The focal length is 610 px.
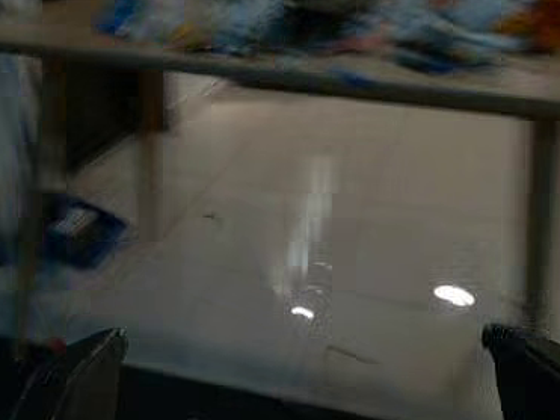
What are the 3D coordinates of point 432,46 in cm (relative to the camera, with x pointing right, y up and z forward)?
(21.6, 23.1, 89.6)

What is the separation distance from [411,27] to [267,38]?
21.5 centimetres

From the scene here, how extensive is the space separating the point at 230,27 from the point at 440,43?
0.304 metres

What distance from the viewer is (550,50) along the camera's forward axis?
95.8cm

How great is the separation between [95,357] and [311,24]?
898 mm

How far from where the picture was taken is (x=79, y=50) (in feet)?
3.045

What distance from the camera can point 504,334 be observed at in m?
0.110

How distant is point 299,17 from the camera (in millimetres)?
944

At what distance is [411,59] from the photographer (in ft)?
2.839

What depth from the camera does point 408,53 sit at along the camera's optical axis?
886 mm

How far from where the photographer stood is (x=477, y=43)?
0.857 m

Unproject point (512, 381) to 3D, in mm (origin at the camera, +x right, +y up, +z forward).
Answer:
(38, -28, 98)

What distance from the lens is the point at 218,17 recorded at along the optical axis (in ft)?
3.098

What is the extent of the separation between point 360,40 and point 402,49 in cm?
6.3

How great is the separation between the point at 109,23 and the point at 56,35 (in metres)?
0.090

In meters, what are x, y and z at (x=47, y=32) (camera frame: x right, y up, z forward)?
(-0.385, 0.293, 1.024)

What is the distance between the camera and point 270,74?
33.39 inches
